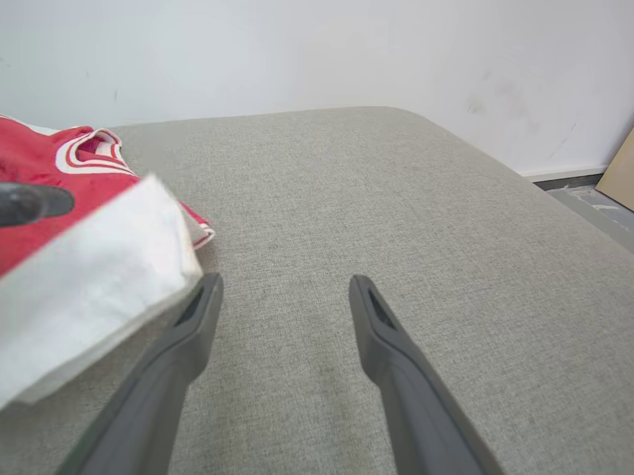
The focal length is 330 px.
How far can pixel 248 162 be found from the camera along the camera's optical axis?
0.982 ft

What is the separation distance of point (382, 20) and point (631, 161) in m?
0.931

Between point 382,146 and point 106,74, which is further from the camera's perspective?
point 106,74

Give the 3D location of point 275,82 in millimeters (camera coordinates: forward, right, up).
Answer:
(597, -77, 289)

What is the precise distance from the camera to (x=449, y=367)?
0.175 metres

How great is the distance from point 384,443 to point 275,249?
0.402 ft

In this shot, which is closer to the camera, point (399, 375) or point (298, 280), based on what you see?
point (399, 375)

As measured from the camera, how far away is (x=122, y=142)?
0.326 meters

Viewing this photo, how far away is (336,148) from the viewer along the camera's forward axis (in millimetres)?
343

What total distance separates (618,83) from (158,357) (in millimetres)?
1204

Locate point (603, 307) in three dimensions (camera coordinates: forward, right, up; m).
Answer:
(0.218, 0.184, -0.045)

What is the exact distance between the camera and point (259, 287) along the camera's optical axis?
192 millimetres

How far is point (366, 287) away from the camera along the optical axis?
10.1cm

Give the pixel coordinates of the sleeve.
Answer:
[67, 289]

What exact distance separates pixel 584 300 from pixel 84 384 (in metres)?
0.294

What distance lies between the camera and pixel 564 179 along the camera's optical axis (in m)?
1.075

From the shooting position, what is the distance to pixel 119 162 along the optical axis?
0.846 feet
